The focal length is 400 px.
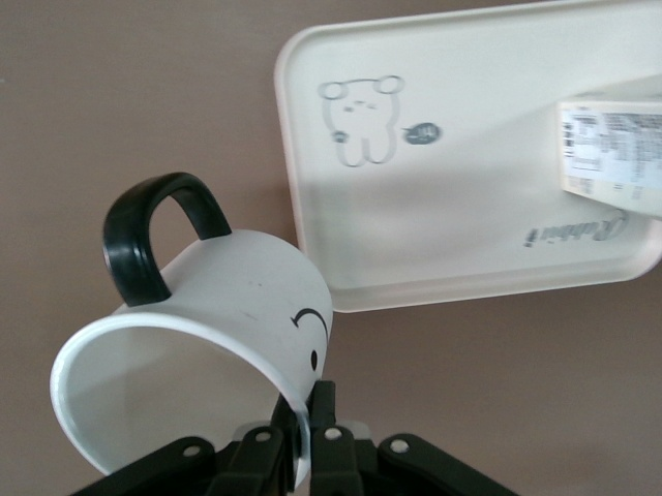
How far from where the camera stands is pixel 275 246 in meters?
0.18

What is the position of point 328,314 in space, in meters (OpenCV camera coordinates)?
(-0.003, 0.029, 0.185)

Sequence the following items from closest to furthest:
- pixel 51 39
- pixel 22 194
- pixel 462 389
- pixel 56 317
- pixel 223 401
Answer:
pixel 223 401 → pixel 51 39 → pixel 22 194 → pixel 56 317 → pixel 462 389

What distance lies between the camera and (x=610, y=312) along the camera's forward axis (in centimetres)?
36.6

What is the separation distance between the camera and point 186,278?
0.468 ft

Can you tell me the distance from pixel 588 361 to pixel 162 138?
428 millimetres

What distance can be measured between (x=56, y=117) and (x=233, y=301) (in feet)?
0.85

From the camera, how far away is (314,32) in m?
0.28

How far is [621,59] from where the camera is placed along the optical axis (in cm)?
29.0

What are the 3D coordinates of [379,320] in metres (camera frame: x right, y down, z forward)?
(0.040, 0.061, 0.360)

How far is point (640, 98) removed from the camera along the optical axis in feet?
0.78

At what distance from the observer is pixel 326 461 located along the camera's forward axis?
102 mm

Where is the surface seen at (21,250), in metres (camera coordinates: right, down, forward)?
(-0.256, -0.002, 0.325)

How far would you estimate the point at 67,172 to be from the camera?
30.5 centimetres

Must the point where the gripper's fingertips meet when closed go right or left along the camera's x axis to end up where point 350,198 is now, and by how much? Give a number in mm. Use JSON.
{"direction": "right", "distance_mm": 23}

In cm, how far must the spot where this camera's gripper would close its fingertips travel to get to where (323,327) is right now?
3.2

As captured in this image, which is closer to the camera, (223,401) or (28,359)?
(223,401)

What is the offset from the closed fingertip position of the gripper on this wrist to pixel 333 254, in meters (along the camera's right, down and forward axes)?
(0.010, -0.060, 0.169)

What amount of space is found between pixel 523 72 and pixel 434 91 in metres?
0.07

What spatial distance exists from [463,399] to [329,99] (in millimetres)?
306

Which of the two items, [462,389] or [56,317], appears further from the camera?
[462,389]

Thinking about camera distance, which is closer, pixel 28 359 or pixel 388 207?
pixel 388 207

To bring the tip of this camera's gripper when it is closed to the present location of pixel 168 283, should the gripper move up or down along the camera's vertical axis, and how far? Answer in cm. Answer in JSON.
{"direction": "up", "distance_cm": 5.1}

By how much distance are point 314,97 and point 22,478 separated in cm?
47.5

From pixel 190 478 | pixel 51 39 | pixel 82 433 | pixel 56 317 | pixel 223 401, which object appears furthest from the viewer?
pixel 56 317

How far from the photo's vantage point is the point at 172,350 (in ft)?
0.62

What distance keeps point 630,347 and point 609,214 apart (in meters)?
0.14
